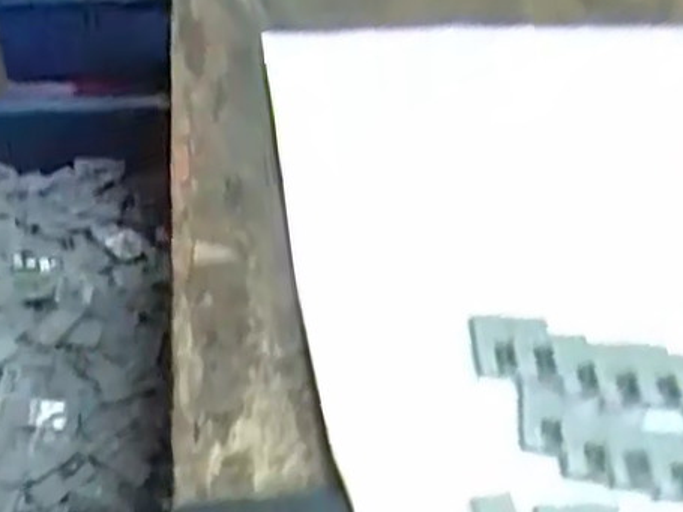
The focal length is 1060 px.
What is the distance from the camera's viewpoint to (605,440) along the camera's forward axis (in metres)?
0.344

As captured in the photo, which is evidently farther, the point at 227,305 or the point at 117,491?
the point at 117,491

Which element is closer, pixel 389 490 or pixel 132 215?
pixel 389 490

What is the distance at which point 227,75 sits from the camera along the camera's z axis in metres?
0.448

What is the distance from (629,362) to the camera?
1.218 feet

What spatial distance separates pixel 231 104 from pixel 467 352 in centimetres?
14.8

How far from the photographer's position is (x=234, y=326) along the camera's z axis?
0.358 m

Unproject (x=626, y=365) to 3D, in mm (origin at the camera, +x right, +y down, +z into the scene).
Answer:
(96, 38, 370)

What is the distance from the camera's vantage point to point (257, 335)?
14.09 inches

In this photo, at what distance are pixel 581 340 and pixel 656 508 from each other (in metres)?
0.066

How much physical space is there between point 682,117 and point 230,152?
7.39 inches

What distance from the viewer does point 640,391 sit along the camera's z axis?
362 millimetres

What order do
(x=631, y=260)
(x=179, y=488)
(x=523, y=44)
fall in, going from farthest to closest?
(x=523, y=44) → (x=631, y=260) → (x=179, y=488)

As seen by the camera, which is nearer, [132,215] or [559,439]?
[559,439]

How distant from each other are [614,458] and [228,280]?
0.141 meters

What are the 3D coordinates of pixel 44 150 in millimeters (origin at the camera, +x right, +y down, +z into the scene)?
(-167, -59, 586)

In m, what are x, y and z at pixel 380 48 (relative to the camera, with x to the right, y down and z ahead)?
(0.016, -0.090, 0.480)

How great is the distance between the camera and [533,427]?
34.4cm

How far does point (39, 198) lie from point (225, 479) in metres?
0.299

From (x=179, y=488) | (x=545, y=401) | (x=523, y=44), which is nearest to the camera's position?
(x=179, y=488)

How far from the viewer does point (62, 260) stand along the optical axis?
53.2 cm

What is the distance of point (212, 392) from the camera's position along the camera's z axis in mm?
340

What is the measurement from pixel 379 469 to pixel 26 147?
13.60 inches
